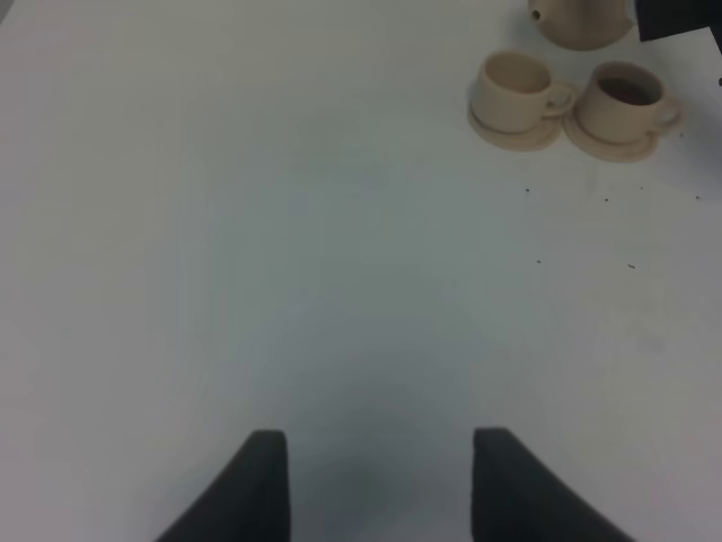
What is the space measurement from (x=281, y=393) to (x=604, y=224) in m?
0.176

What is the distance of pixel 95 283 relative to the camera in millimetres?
292

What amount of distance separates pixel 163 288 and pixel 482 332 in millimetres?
137

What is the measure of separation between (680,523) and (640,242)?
0.131 meters

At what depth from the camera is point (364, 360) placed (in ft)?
0.913

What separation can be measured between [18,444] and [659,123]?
34.0 centimetres

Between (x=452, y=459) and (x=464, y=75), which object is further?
(x=464, y=75)

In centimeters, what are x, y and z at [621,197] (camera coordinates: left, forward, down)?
(-13.0, 34.4, -3.5)

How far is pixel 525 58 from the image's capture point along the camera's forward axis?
0.368 metres

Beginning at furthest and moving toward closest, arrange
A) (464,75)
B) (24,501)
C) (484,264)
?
(464,75)
(484,264)
(24,501)

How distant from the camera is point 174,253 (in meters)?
0.304

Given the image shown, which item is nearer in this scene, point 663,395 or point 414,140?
point 663,395

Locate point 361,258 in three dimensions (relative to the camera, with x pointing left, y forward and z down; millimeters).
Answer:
(-1, 309, -4)

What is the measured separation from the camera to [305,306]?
0.292 meters

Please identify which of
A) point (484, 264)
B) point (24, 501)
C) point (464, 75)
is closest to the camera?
point (24, 501)

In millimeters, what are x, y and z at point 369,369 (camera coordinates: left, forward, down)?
(-4, 276, 41)

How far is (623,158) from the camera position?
0.363 m

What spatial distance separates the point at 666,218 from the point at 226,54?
251mm

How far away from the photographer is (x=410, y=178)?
0.341 m

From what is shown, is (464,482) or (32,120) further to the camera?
(32,120)

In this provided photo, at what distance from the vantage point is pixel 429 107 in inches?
14.80

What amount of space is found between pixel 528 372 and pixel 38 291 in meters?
0.205

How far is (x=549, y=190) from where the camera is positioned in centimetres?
34.3
